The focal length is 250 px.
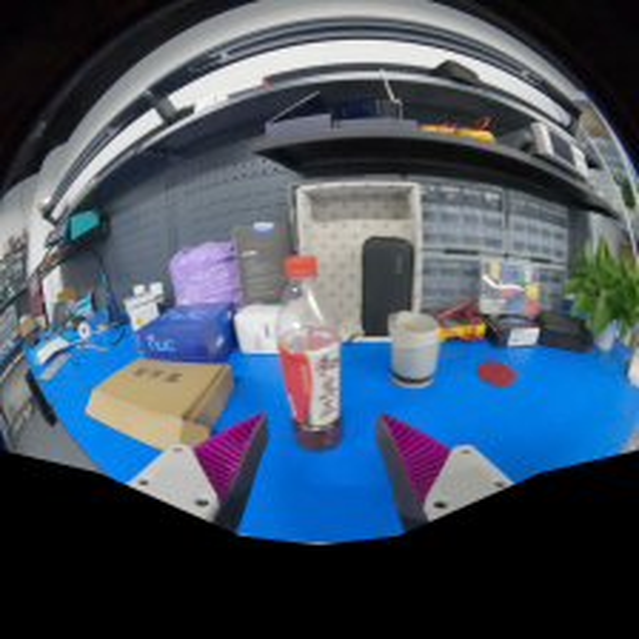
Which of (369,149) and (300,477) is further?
(369,149)

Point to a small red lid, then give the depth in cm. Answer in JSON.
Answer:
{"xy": [494, 372], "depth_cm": 38.1}

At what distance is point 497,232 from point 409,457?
0.616 m

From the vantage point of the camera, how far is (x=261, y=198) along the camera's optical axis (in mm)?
732

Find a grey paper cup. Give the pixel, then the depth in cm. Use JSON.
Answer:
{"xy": [415, 349], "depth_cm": 36.2}

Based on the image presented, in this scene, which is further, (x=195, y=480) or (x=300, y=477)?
(x=300, y=477)

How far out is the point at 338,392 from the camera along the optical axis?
268 millimetres

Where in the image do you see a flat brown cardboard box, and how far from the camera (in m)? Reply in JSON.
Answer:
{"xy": [161, 400], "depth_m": 0.280}

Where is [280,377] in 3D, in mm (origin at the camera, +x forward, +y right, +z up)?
(452, -75, -112)

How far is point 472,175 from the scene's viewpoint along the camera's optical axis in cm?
56.0

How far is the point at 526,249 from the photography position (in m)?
0.464

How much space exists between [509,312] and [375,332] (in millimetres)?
347

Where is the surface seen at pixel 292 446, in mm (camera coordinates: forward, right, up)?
(294, -37, -168)

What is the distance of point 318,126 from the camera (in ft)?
1.337

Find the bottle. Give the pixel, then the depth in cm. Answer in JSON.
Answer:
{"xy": [309, 366], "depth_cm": 23.1}

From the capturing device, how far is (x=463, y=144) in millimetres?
314

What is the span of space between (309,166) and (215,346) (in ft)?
1.890

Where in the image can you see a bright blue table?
[543,400]

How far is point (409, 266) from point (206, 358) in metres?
0.445

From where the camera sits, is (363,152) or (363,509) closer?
(363,509)

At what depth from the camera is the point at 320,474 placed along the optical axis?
248mm

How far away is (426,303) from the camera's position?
58.7 centimetres
